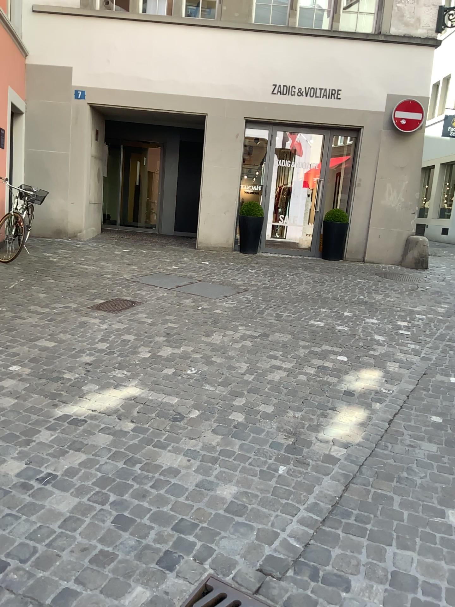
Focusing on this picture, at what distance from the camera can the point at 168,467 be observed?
8.08 feet

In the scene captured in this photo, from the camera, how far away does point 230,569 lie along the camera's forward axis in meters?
1.86

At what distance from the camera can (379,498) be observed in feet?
7.62

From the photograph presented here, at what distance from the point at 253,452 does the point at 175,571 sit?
897mm

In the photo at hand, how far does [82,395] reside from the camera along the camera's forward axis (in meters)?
3.14

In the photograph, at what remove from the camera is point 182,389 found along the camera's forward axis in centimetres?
334

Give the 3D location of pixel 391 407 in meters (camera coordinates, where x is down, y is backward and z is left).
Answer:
(0.68, -3.26, -1.05)

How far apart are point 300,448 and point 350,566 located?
0.84m

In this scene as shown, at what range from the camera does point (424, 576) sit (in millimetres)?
1873

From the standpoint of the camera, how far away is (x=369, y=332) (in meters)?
4.86

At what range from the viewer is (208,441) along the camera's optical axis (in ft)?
8.93

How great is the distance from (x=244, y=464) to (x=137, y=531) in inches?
26.8

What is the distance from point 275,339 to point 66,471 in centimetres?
248

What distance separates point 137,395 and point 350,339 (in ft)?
7.32

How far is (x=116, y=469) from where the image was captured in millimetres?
2412

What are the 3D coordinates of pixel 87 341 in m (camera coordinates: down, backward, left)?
(0.32, -4.09, 1.14)

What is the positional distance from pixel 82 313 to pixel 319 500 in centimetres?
322

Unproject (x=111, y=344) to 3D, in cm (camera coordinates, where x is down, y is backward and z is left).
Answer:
(34, -408, 95)
